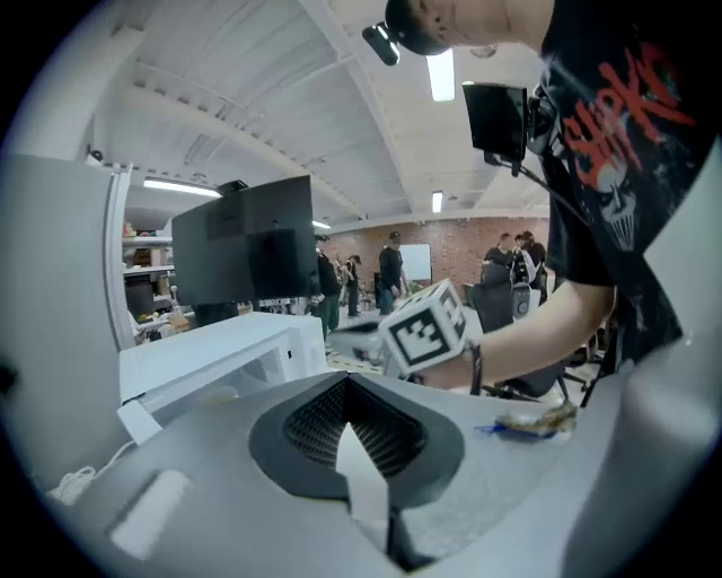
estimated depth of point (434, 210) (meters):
3.84
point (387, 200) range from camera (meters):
4.05
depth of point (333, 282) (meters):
2.44
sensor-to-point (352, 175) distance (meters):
2.92
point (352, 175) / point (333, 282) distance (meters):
2.15
